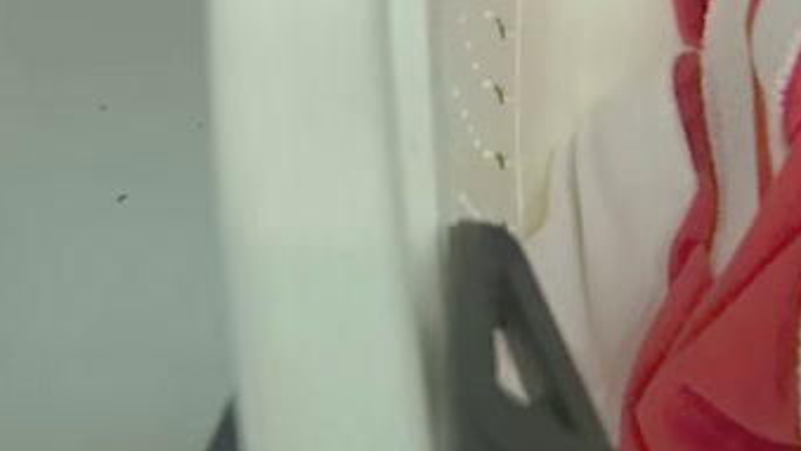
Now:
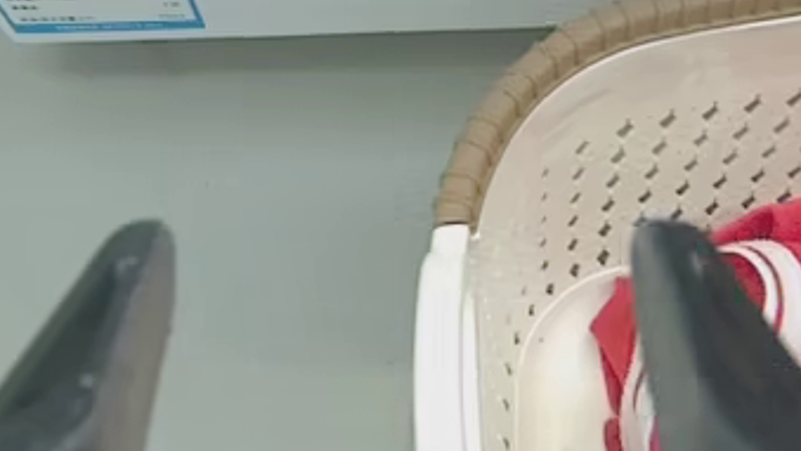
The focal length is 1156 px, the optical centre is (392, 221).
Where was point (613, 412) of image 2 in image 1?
[688, 41]
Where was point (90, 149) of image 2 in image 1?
out of view
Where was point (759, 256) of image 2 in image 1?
out of view
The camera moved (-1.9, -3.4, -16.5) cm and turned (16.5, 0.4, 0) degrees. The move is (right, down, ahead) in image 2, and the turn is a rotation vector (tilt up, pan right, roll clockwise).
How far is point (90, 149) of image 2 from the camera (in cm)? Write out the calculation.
In image 1: out of view, so can't triangulate
Depth ≈ 46.2 cm
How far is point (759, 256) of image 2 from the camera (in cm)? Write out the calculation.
In image 1: out of view, so can't triangulate
Depth ≈ 35.9 cm
